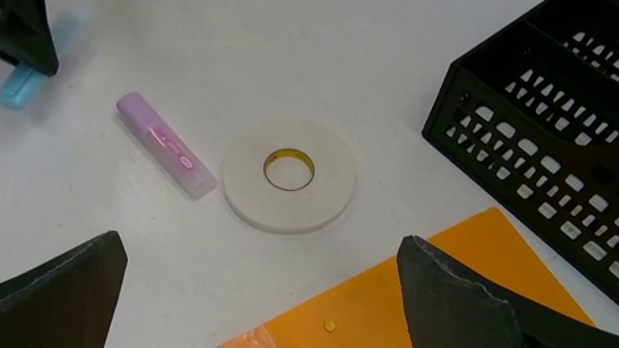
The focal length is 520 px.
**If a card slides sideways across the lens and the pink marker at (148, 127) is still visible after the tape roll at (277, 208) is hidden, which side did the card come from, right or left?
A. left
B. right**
B

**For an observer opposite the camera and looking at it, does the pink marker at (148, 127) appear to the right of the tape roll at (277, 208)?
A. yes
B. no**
A

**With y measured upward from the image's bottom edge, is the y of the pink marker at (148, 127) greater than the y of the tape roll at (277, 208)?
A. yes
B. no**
A

